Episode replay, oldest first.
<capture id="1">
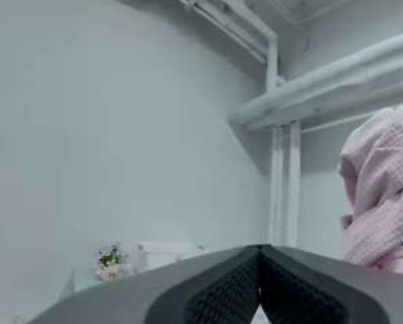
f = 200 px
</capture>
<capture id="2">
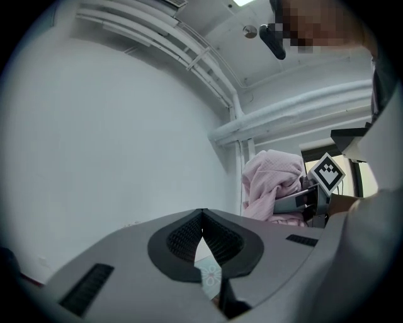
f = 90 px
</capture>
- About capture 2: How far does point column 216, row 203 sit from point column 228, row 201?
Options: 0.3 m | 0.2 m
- 0.3 m
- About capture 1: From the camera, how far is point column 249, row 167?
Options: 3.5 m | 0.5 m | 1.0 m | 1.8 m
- 1.8 m
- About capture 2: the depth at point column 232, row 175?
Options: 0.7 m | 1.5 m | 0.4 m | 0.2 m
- 1.5 m
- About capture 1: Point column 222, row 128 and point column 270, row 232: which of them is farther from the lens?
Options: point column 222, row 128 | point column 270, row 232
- point column 222, row 128
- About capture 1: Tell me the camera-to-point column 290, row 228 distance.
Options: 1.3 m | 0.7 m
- 1.3 m
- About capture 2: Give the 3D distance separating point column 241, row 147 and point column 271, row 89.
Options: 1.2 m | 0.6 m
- 1.2 m
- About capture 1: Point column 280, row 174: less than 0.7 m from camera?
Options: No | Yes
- No
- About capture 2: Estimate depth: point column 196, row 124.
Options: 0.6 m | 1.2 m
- 1.2 m
